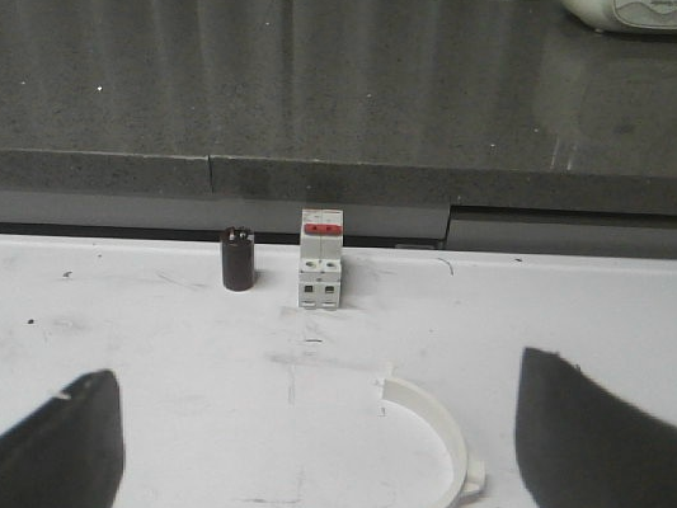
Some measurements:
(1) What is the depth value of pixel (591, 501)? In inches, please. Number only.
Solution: 3.7
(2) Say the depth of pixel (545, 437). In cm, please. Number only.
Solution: 10.9
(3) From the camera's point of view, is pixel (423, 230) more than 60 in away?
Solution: no
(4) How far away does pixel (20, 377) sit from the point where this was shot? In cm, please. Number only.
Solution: 46.0
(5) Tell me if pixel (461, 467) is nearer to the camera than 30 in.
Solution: yes
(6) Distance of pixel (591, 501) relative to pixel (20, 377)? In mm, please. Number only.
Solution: 459
